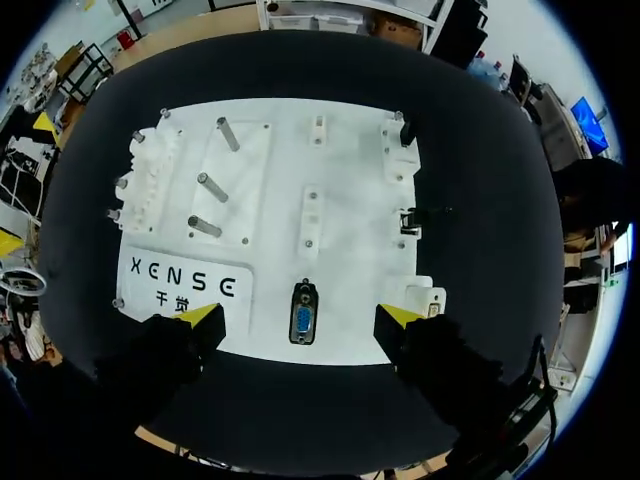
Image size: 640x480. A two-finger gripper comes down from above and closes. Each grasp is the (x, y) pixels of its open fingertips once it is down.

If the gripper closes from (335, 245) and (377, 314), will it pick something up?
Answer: No

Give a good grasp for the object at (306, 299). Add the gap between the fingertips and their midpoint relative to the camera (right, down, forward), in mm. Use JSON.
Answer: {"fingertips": [[277, 305], [330, 311]], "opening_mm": 38, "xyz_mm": [-3, 53, 145]}

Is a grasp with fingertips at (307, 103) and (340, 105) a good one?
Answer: No

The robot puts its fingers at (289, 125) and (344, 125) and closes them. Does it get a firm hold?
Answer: Yes

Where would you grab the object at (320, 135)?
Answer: [[299, 129], [336, 130]]

